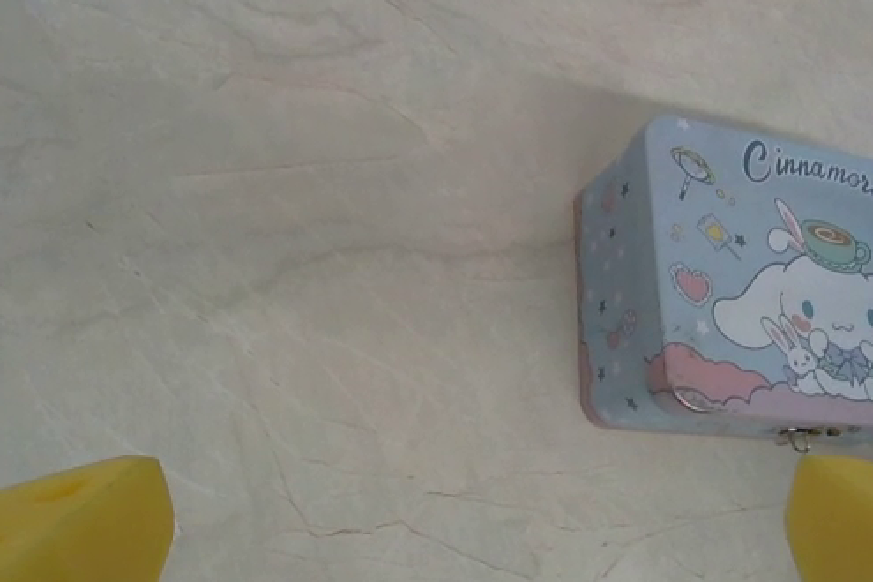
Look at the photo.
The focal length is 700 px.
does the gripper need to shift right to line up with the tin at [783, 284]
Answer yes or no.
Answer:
Yes
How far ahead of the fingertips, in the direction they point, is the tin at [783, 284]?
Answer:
18.2cm
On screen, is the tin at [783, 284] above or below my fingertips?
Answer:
Above
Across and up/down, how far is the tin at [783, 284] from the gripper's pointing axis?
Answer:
Right by 13.0cm, down by 7.4cm
